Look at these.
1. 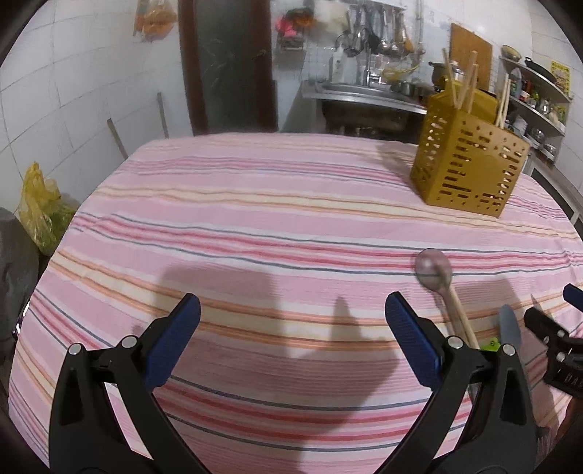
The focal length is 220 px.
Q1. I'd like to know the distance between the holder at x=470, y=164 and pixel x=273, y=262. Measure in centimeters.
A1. roughly 25.4 centimetres

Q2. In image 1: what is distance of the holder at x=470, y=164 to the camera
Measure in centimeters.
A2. roughly 19.9 centimetres

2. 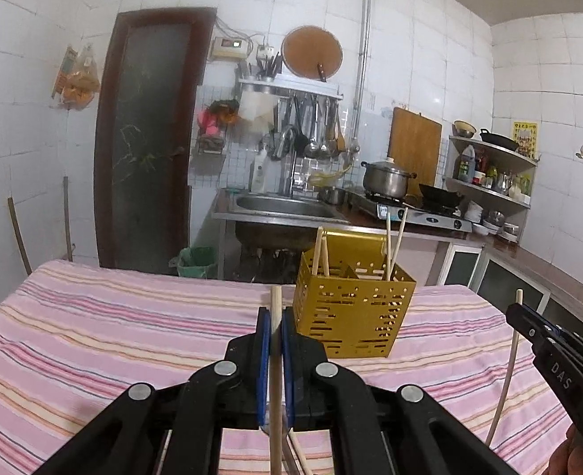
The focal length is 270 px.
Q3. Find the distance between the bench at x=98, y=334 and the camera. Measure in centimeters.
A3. roughly 29.6 centimetres

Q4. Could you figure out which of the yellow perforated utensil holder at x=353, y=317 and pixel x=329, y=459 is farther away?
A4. the yellow perforated utensil holder at x=353, y=317

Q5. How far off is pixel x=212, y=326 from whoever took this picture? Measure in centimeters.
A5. roughly 38.2 centimetres

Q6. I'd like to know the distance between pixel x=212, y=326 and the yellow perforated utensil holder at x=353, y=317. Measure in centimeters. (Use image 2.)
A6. roughly 20.5 centimetres

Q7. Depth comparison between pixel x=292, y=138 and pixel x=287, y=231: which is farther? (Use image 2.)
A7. pixel x=292, y=138

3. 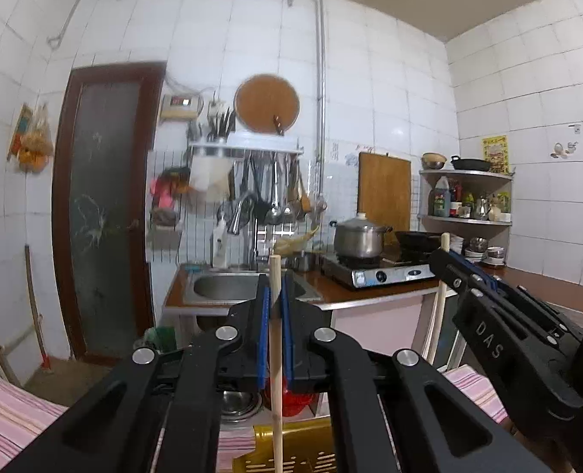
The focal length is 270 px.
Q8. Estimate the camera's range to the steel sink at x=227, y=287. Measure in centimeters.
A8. roughly 106.8 centimetres

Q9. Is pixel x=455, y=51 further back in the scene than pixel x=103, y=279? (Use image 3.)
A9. yes

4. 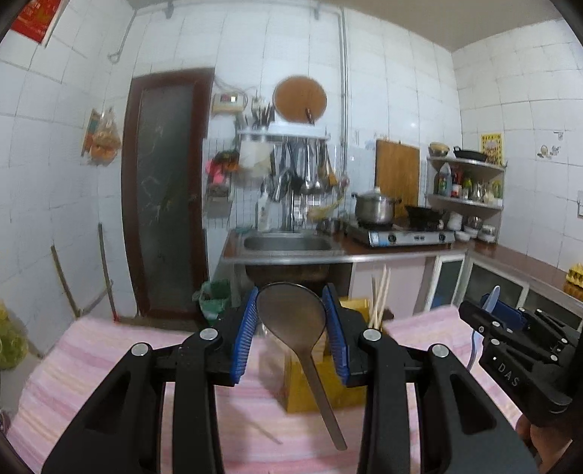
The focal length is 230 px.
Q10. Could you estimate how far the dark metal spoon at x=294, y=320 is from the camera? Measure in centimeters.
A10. roughly 11.1 centimetres

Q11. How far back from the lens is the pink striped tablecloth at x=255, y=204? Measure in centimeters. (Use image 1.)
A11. roughly 23.7 centimetres

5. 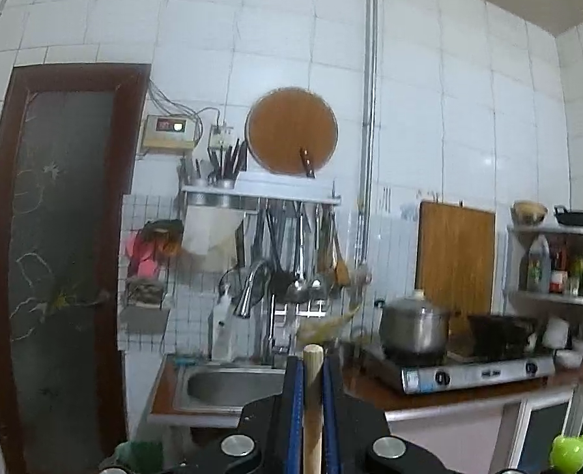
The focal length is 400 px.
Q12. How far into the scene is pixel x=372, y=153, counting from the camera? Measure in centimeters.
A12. roughly 165.9 centimetres

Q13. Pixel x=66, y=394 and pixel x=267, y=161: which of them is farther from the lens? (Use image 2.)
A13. pixel x=267, y=161

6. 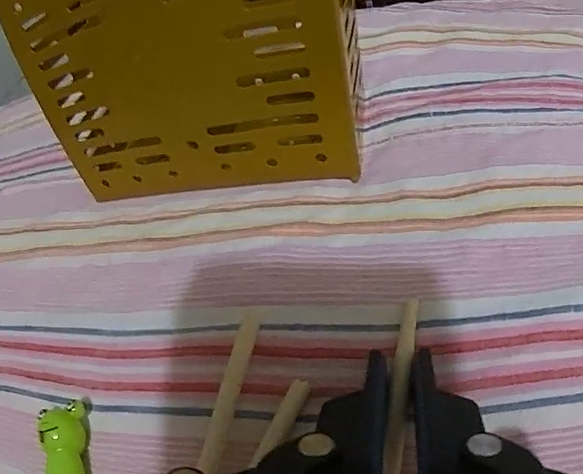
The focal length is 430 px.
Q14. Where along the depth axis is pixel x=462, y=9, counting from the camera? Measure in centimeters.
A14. roughly 27.6 centimetres

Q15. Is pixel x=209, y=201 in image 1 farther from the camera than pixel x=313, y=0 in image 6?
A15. yes

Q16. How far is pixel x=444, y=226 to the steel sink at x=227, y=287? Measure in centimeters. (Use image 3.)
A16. roughly 157.3 centimetres

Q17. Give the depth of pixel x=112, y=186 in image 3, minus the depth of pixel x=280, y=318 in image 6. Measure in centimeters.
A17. 104.5 centimetres

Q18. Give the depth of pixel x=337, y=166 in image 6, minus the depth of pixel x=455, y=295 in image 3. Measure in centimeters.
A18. -103.0 centimetres

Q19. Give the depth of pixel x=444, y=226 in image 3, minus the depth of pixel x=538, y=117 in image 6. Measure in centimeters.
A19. 156.6 centimetres

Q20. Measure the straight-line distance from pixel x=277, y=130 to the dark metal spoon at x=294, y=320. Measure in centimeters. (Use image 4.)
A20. roughly 143.9 centimetres

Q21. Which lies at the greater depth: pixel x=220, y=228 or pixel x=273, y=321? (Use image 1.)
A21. pixel x=220, y=228

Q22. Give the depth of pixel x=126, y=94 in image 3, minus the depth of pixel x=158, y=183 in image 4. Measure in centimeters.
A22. -25.7 centimetres

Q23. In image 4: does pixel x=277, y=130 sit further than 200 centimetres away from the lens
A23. no

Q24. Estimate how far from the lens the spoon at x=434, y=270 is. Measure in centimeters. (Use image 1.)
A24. roughly 17.3 centimetres

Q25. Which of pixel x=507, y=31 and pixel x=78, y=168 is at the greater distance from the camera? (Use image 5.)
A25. pixel x=507, y=31

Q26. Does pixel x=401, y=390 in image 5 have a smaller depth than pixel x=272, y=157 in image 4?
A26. yes

